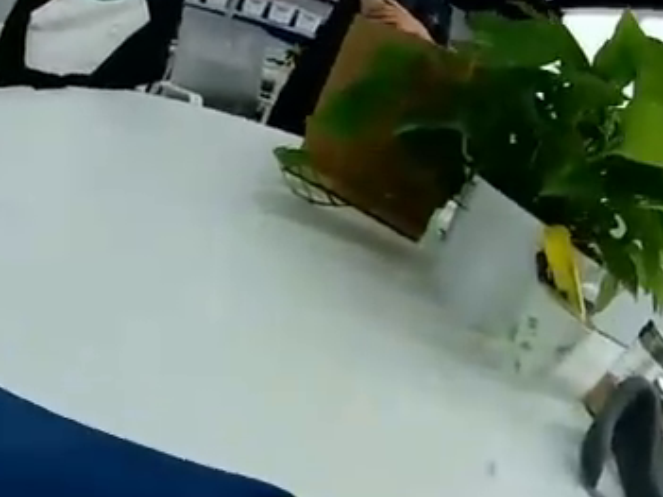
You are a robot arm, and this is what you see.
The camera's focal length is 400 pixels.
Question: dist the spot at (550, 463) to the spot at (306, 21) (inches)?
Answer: 185.9

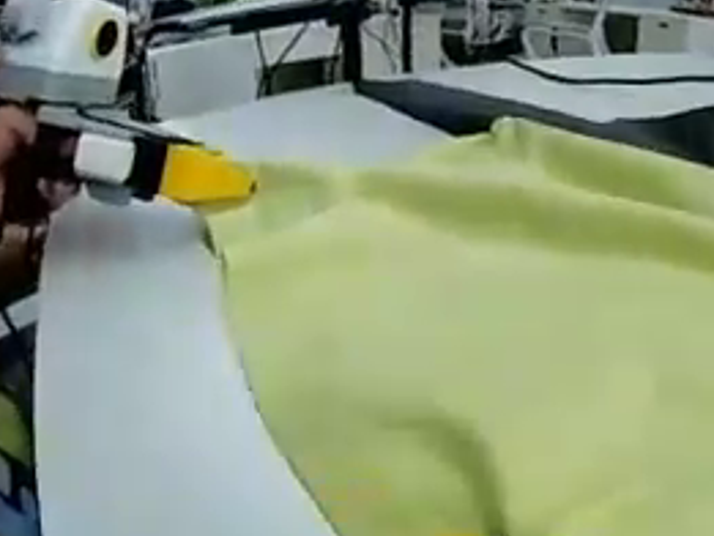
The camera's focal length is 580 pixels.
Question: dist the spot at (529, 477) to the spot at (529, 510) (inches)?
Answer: 0.4

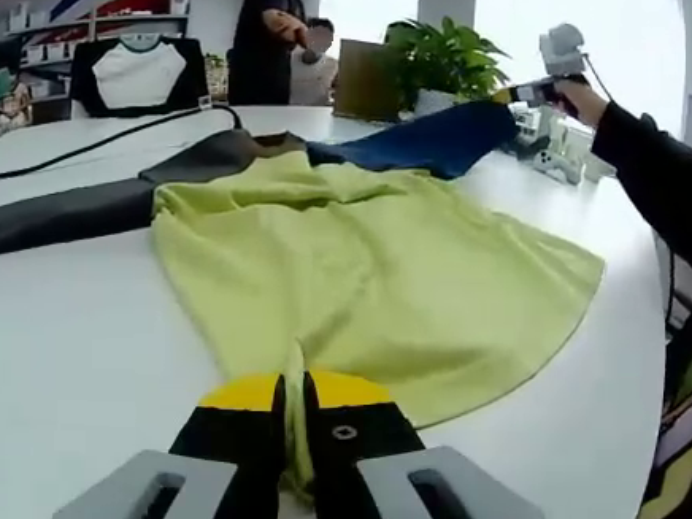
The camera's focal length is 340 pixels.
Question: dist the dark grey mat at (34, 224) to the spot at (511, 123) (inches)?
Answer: 23.7

